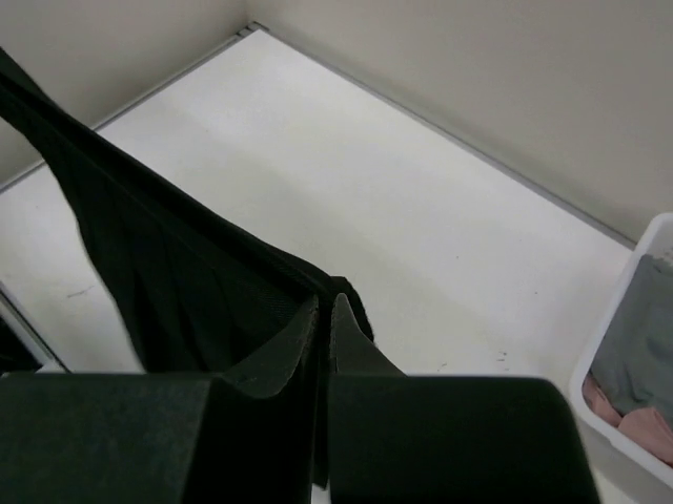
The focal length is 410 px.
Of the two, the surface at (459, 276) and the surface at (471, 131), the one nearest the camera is the surface at (459, 276).
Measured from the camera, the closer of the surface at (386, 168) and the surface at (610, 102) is the surface at (610, 102).
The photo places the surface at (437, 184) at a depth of 73.0 cm.
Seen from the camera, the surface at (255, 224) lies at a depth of 68.6 cm.
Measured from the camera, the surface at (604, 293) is 63.3 cm away.
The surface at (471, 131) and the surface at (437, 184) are 13.6 cm apart.
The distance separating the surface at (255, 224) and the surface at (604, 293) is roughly 56.4 cm.
